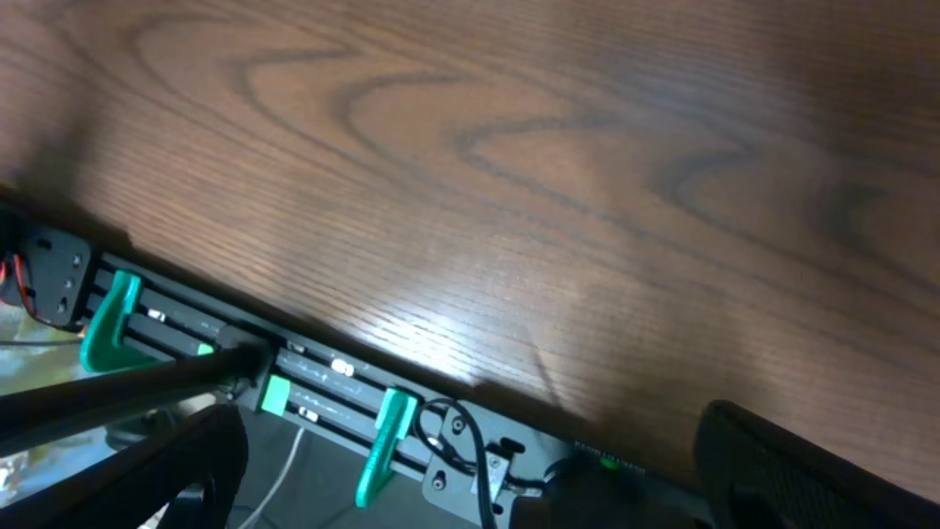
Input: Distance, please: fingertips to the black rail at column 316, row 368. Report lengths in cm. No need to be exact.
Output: ~26 centimetres.
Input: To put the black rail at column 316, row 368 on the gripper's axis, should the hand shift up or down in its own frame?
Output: Down.
